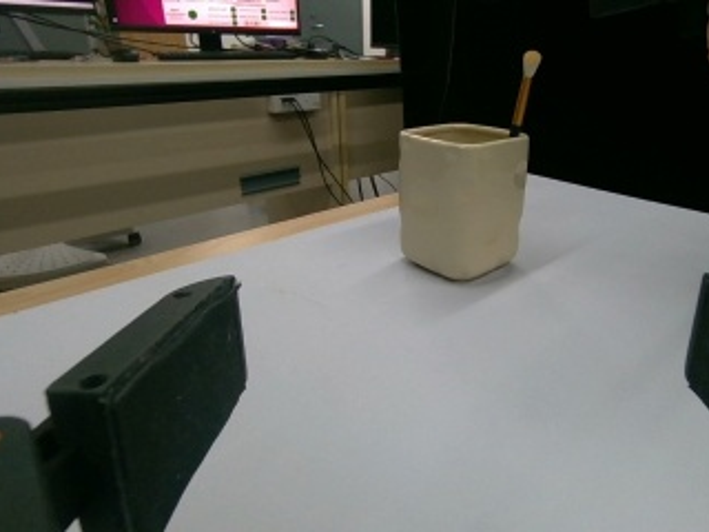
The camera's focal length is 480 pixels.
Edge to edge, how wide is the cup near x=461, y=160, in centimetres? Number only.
9.8
